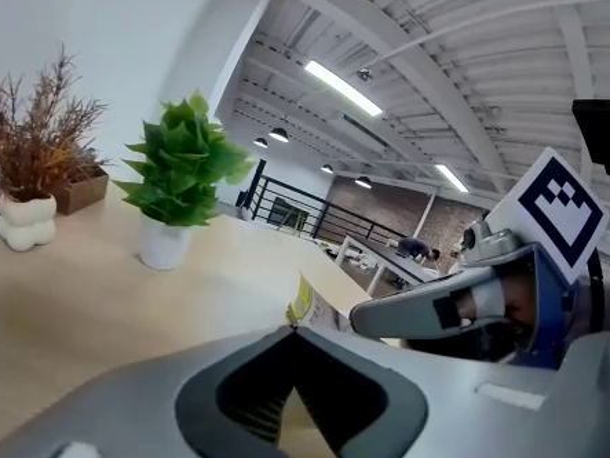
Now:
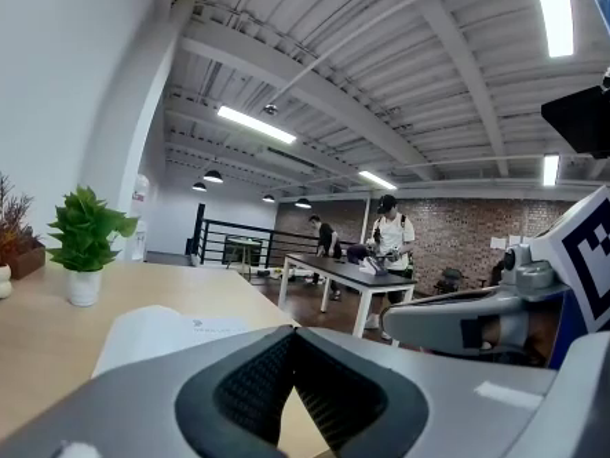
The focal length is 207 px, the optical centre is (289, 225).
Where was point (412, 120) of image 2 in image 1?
[507, 126]
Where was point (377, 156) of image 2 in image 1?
[458, 153]
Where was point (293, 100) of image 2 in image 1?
[389, 70]
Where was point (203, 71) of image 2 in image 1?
[295, 19]
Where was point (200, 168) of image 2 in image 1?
[265, 124]
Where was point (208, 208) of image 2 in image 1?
[268, 166]
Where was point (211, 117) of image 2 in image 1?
[292, 72]
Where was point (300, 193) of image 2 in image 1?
[361, 171]
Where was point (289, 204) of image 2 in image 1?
[347, 179]
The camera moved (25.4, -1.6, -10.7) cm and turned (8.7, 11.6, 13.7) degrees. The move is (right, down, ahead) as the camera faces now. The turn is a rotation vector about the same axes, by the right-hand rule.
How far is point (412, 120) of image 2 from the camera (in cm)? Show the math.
Match in image 1: (507, 126)
Lens distortion: too large to triangulate
Depth by eye ~ 271.2 cm
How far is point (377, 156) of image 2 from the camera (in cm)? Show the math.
Match in image 1: (458, 153)
Lens distortion: too large to triangulate
Depth by eye ~ 419.8 cm
